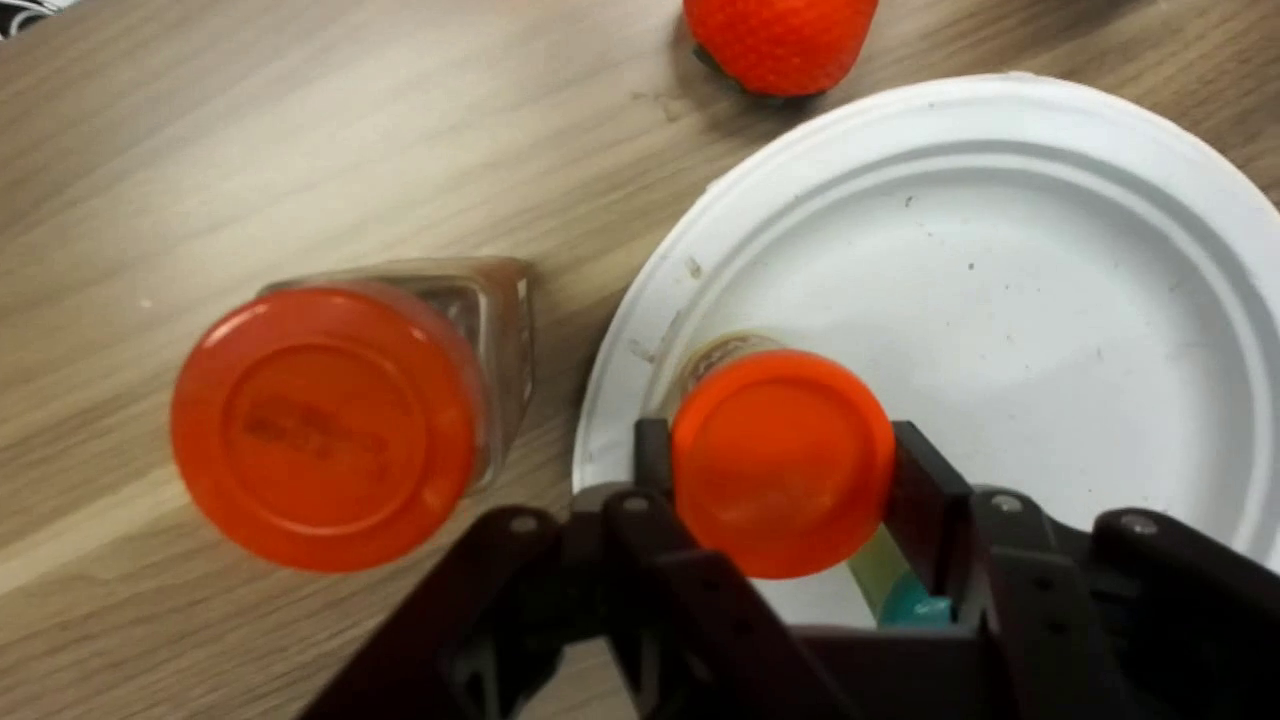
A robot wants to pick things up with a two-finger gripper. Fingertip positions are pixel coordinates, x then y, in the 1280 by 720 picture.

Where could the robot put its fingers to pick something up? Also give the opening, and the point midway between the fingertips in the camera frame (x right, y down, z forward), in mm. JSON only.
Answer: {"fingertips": [[263, 240], [497, 527]], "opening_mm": 65, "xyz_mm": [-46, 5, 131]}

